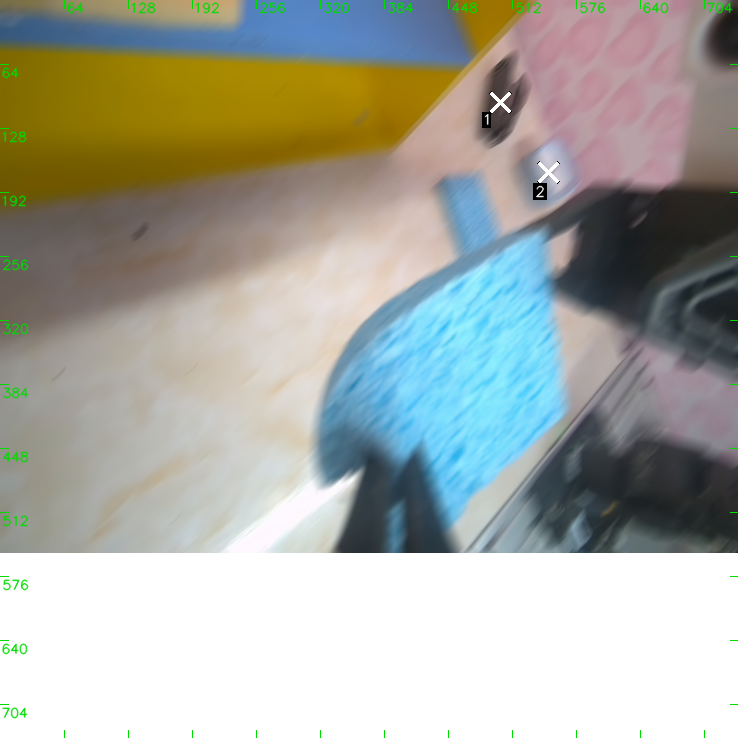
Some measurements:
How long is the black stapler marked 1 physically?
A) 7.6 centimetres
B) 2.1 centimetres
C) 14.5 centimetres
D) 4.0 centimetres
C
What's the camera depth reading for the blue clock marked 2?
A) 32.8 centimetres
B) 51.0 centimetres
B
